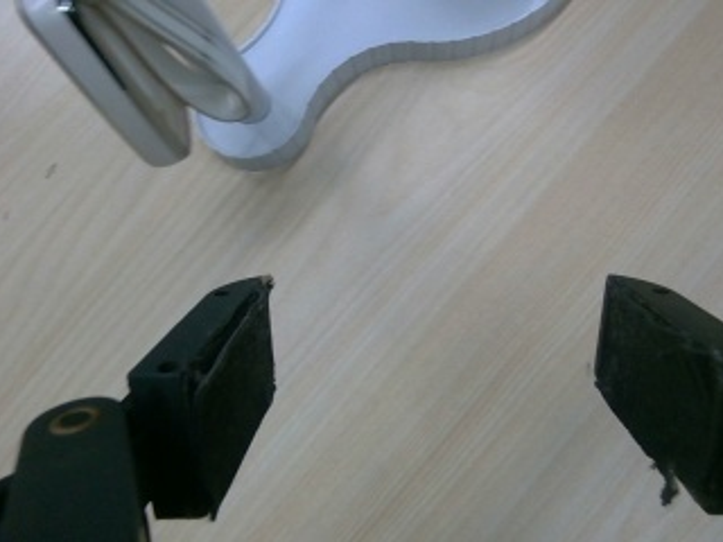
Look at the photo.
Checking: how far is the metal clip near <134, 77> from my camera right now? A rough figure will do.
6 in from the camera.
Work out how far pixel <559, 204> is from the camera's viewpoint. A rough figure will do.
Depth: 9 in.
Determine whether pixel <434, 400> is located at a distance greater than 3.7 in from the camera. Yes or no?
Yes.
